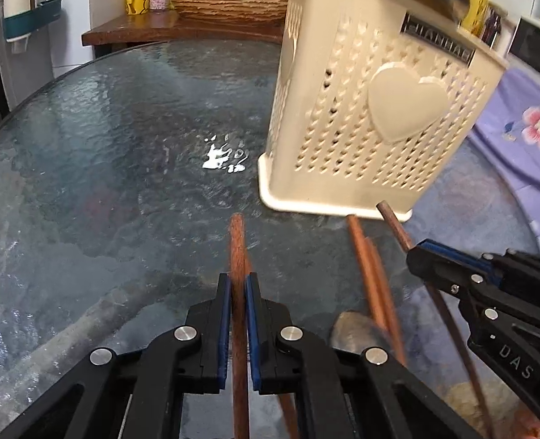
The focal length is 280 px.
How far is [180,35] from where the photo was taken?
0.53m

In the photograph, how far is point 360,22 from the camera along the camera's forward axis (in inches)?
3.82

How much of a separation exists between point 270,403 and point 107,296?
105 millimetres

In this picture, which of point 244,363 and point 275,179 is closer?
point 244,363

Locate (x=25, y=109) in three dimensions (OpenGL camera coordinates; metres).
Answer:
(-0.309, 0.141, -0.224)

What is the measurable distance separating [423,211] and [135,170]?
260mm

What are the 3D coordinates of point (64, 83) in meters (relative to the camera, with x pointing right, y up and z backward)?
(-0.288, 0.195, -0.274)

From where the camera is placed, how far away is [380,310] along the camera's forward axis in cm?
15.4

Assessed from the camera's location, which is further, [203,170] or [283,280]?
[203,170]

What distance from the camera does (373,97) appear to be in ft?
0.42

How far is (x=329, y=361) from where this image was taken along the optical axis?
2.69 inches

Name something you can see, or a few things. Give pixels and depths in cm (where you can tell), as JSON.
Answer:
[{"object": "brown chopstick", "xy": [238, 249]}, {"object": "round textured-glass table", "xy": [70, 187]}, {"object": "cream perforated utensil holder", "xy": [370, 120], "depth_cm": 14.1}]

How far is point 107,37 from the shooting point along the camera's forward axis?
499mm

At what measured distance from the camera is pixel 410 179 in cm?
18.1

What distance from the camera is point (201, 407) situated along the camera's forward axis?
0.11m

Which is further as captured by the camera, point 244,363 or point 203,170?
point 203,170

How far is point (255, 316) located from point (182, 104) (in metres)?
0.26

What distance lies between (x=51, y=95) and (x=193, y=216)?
11.64 inches
